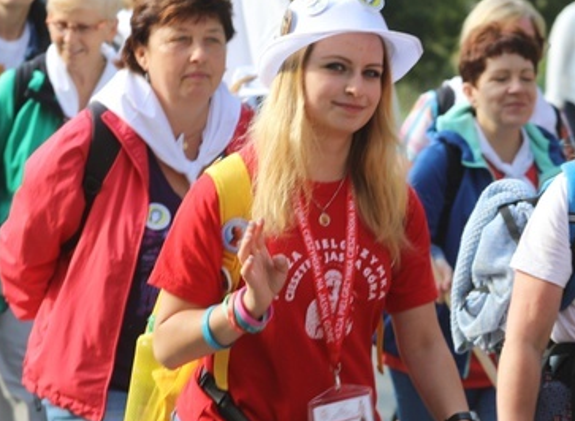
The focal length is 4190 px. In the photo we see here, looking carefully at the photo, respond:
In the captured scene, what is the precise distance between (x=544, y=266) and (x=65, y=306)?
1585 mm

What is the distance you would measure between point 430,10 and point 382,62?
144ft

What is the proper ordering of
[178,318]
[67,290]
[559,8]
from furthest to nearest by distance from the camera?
[559,8], [67,290], [178,318]

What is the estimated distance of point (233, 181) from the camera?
9.00m

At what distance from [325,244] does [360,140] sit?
0.43m

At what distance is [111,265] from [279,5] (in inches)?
269

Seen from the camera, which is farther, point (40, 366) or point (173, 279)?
point (40, 366)

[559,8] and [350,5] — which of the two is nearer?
[350,5]

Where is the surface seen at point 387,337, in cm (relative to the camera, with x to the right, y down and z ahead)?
(33, 43, 1400)

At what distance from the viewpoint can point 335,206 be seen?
905 centimetres

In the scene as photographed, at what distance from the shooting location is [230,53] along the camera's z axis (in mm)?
17129

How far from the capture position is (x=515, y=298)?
31.7 feet

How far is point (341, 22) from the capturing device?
9.01 meters

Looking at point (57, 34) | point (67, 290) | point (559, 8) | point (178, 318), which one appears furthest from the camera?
point (559, 8)

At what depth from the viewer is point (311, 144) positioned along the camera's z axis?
29.6ft

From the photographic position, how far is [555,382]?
9.85 m

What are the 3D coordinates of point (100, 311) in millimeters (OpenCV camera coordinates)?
(-468, 252, 10483)

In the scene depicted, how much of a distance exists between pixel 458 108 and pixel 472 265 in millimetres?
3491

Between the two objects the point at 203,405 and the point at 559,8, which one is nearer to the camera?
the point at 203,405

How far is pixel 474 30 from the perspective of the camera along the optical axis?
1431 cm

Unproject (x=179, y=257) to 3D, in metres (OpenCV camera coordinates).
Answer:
(-0.23, 0.10, 8.90)

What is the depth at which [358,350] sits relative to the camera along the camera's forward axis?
9.01m

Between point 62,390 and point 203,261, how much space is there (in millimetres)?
1737
